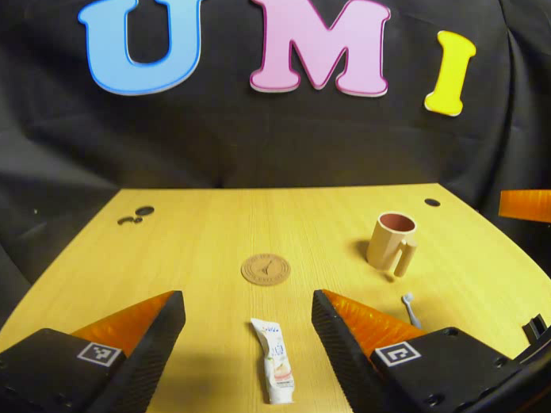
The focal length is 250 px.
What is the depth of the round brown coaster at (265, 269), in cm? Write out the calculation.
Actual span ≈ 9.3 cm
Edges: (240, 269), (291, 269)
Apparent span = 291 - 240 = 51 px
Depth = focal length * actual span / apparent span = 250 * 9.3 / 51 = 45.6 cm
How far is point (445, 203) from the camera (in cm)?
59.8
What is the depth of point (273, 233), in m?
0.546
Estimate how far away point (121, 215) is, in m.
0.598
